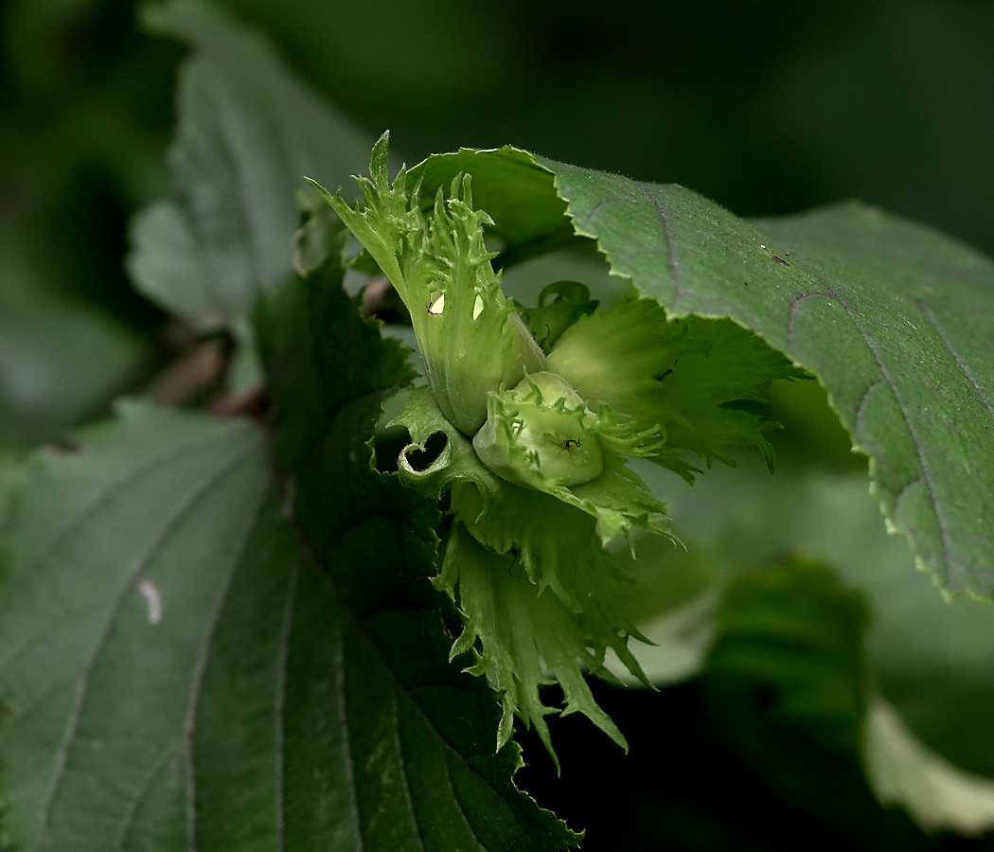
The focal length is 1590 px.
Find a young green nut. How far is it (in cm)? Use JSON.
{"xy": [540, 434], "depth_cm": 16.9}
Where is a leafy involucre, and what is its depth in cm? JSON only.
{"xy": [520, 576], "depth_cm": 17.6}
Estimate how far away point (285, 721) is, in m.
0.20
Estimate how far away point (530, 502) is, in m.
0.17
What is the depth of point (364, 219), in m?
0.17
